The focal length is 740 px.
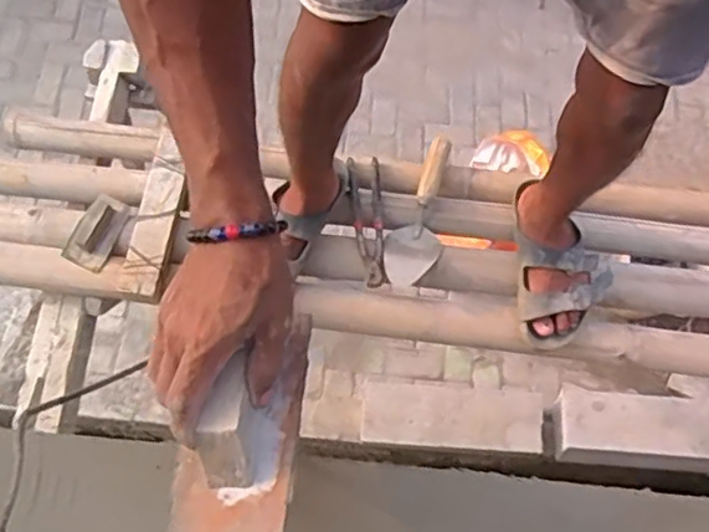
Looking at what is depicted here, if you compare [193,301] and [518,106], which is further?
[518,106]

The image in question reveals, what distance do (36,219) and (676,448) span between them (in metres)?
1.913

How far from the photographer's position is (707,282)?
1.132 m

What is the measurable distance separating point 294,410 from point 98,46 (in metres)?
1.014

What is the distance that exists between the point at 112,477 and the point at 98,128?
32.00 inches

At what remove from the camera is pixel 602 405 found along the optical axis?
2.322m

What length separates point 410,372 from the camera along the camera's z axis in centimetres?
265.3

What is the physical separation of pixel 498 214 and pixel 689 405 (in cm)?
152.8

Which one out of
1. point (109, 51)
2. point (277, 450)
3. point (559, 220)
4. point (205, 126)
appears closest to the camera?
point (205, 126)

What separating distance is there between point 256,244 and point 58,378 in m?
0.785

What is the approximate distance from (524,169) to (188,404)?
207.7 centimetres

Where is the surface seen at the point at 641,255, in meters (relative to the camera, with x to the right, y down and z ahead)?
(0.445, -0.016, 1.154)

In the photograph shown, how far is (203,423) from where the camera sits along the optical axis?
1.512 feet

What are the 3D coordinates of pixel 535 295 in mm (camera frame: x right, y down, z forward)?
(260, 42, 1067)

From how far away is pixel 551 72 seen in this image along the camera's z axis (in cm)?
277.6

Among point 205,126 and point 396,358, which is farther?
point 396,358

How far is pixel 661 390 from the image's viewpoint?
241.3 cm

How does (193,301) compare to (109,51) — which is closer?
(193,301)

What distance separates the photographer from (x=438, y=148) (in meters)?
1.164

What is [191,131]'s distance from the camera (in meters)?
0.446

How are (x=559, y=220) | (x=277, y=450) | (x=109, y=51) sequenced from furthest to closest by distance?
(x=109, y=51) > (x=559, y=220) > (x=277, y=450)

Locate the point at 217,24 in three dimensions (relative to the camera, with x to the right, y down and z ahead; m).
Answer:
(-0.080, -0.142, 0.436)

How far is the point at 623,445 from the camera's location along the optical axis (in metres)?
2.257
